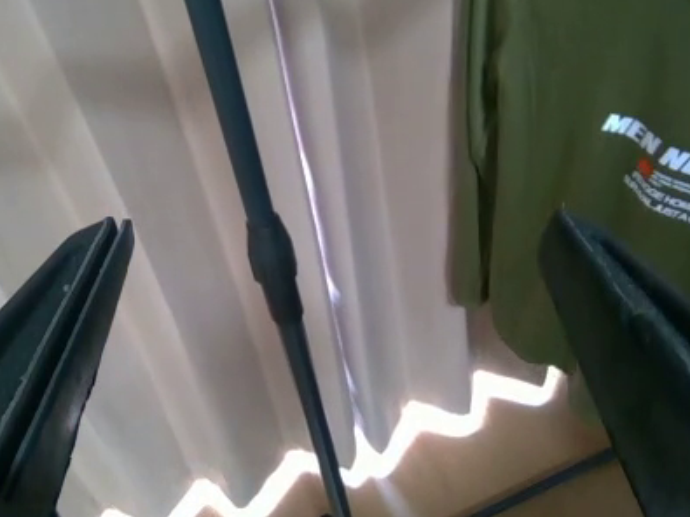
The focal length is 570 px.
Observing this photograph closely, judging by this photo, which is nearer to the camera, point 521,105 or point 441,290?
point 521,105

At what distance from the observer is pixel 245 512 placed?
97.5cm

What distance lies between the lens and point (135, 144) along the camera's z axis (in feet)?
1.744

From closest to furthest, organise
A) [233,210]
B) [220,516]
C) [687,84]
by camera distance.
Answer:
[687,84]
[233,210]
[220,516]

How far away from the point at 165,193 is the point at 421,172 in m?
0.293

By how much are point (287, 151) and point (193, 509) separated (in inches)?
26.47

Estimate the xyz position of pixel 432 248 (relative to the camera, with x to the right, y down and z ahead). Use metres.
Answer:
(0.111, -0.013, 0.754)

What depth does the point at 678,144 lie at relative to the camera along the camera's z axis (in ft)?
1.517

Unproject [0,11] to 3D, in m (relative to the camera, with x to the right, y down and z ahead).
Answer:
(-0.274, -0.198, 0.426)

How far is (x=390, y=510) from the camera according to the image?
102.2cm

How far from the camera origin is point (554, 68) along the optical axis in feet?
1.716

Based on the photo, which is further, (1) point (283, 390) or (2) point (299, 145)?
(1) point (283, 390)

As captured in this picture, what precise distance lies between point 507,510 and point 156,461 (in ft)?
1.998

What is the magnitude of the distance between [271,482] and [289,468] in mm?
43

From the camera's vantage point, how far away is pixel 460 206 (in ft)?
2.295

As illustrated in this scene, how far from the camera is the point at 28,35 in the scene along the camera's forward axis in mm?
443

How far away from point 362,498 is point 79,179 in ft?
2.583

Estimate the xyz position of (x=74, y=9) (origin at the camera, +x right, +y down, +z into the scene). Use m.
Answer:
(-0.223, -0.206, 0.447)

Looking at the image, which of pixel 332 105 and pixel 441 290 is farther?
pixel 441 290

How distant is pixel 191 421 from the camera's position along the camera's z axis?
79.9cm

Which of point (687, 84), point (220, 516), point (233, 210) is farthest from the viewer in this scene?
point (220, 516)

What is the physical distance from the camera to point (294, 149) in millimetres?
568

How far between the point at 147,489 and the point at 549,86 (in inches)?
31.09
